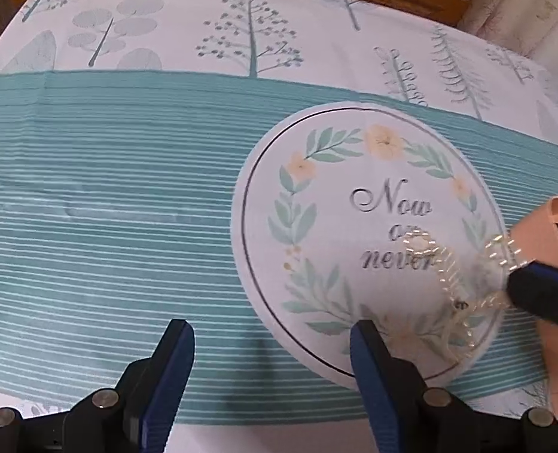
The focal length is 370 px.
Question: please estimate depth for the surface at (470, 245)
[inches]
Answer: It's 9.2 in away.

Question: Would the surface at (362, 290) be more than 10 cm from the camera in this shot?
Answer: Yes.

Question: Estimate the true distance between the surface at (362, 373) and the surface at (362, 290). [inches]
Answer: roughly 4.2 in

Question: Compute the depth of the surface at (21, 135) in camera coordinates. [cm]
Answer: 20.4 cm or so.

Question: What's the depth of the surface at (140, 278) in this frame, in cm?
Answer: Somewhere near 18.5 cm.

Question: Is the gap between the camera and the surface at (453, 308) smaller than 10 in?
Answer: Yes.

